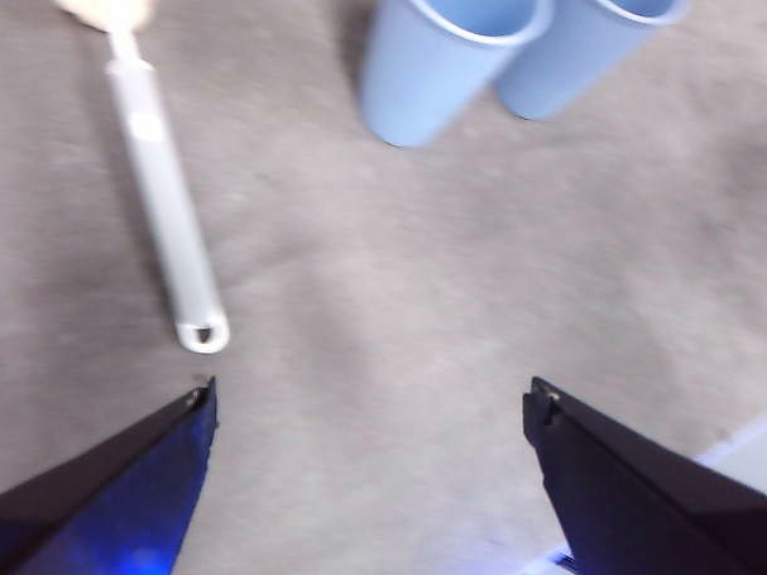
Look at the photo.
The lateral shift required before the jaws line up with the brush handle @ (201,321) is 3in to the left.
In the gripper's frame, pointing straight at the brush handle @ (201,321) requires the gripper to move down.
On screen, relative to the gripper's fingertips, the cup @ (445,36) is higher.
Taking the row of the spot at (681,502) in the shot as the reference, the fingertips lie above it.
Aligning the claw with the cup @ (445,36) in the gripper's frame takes 1in to the right and 3in up.
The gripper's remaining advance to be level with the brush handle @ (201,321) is 6in.
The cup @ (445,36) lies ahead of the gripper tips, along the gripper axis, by 7in.
